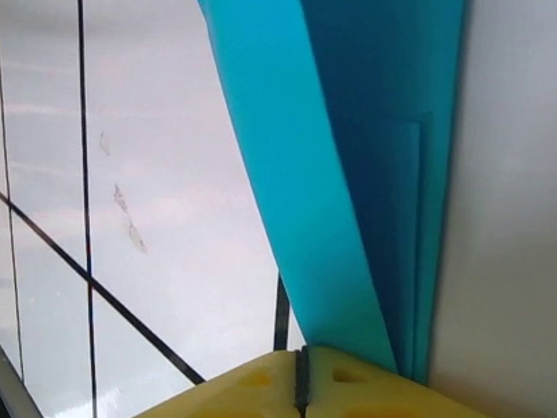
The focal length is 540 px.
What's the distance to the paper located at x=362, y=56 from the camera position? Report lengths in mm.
Around 68 mm.
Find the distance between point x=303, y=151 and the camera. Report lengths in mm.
Depth: 78 mm.
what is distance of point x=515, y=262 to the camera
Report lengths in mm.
About 67 mm from the camera.
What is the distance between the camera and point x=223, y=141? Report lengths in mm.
Roughly 112 mm.
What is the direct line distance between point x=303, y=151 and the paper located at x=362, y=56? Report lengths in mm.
~16 mm
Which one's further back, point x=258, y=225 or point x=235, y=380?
Point x=258, y=225 is farther.
